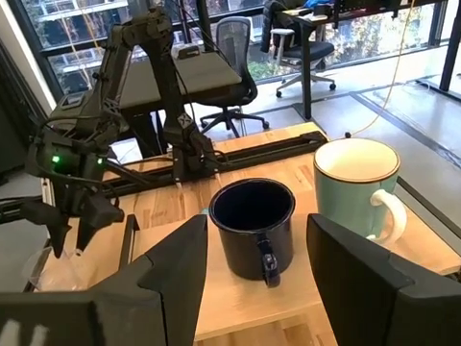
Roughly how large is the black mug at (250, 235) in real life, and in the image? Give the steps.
Real span ≈ 12.4 cm
Opposite edges: (250, 278), (252, 178)
Span in the image = √((252 - 250)² + (278 - 178)²) = 100 px
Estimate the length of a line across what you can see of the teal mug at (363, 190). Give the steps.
Real span ≈ 8.7 cm
Opposite edges: (316, 197), (394, 187)
Span in the image = √((394 - 316)² + (197 - 187)²) = 79 px
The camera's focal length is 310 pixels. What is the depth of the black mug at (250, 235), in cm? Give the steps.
Depth = focal length · real span / span in the image = 310 · 12.4 / 100 = 38.4 cm
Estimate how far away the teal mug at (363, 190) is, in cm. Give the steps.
Depth = focal length · real span / span in the image = 310 · 8.7 / 79 = 34.1 cm
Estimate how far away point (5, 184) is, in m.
2.894
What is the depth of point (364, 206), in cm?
34.4
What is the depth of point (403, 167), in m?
2.298
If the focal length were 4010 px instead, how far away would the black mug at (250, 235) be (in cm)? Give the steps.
Depth = focal length · real span / span in the image = 4010 · 12.4 / 100 = 497.2 cm
